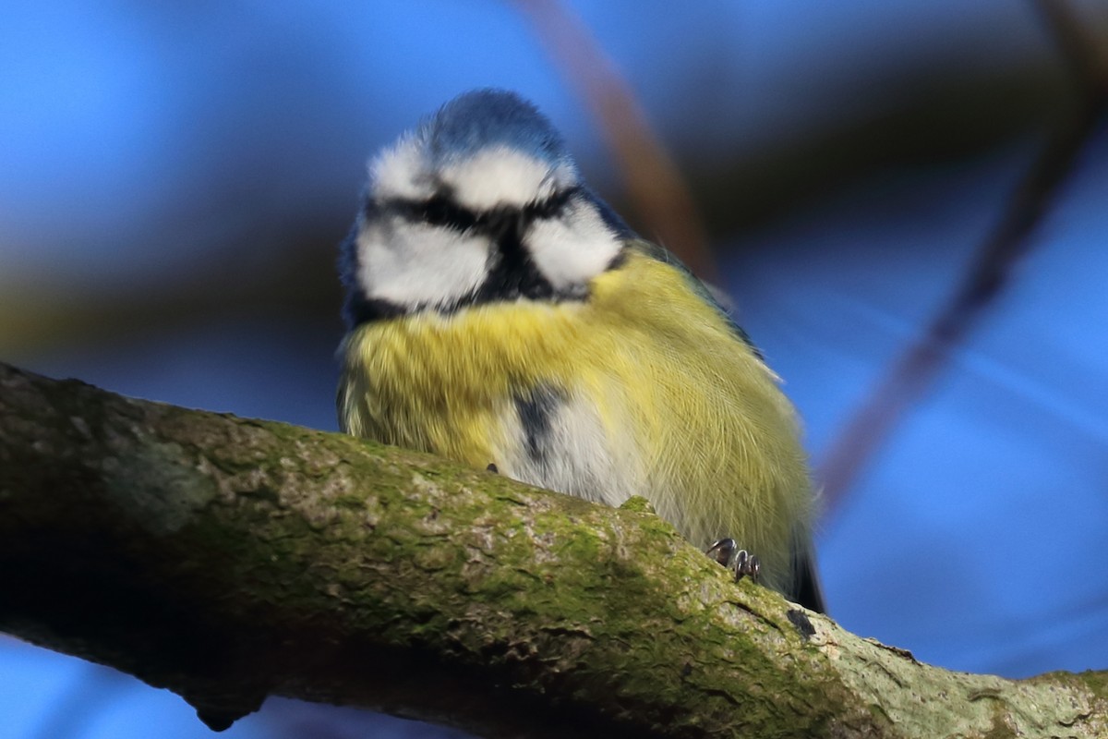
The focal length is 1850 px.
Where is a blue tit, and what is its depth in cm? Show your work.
Position in the image: (560, 343)
Opposite edges: (369, 187), (821, 599)
Span in pixels = sqrt((821 - 369)^2 + (599 - 187)^2) = 612 px
Real span ≈ 7.2 cm
Depth = focal length * real span / span in pixels = 1850 * 7.2 / 612 = 21.8 cm
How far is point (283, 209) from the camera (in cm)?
28.4
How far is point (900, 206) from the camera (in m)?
0.268
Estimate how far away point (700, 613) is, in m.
0.173
